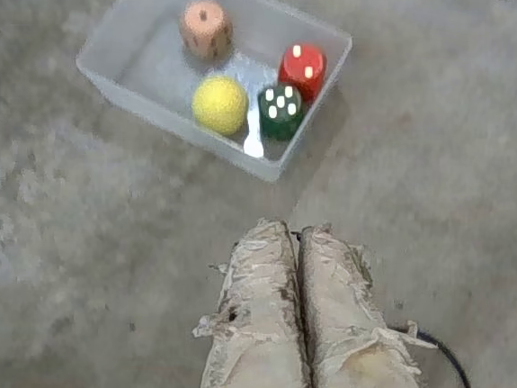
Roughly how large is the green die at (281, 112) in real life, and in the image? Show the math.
Physical size ≈ 6.3 cm
Endpoints: (279, 83), (284, 140)
Apparent size = √((284 − 279)² + (140 − 83)²) = 57 px
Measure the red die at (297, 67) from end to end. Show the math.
Physical size ≈ 5.4 cm
Endpoints: (281, 59), (323, 80)
Apparent size = √((323 − 281)² + (80 − 59)²) = 47 px
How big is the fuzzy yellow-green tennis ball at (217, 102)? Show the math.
Physical size ≈ 6.4 cm
Endpoints: (195, 91), (245, 116)
Apparent size = √((245 − 195)² + (116 − 91)²) = 56 px
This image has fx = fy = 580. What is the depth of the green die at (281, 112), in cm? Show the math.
Distance from the camera = focal length × physical size / apparent size = 580 × 6.3 / 57 = 64.1 cm
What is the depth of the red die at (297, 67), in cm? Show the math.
Distance from the camera = focal length × physical size / apparent size = 580 × 5.4 / 47 = 66.6 cm
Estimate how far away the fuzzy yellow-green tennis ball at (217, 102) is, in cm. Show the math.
Distance from the camera = focal length × physical size / apparent size = 580 × 6.4 / 56 = 66.3 cm
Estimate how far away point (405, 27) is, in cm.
72.3
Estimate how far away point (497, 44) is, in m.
0.71
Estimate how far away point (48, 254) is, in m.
0.68
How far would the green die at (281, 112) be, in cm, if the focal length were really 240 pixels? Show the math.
Distance from the camera = focal length × physical size / apparent size = 240 × 6.3 / 57 = 26.5 cm
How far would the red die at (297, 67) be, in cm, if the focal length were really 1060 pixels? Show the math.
Distance from the camera = focal length × physical size / apparent size = 1060 × 5.4 / 47 = 121.8 cm
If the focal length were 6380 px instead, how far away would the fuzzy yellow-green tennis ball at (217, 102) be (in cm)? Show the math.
Distance from the camera = focal length × physical size / apparent size = 6380 × 6.4 / 56 = 729.1 cm
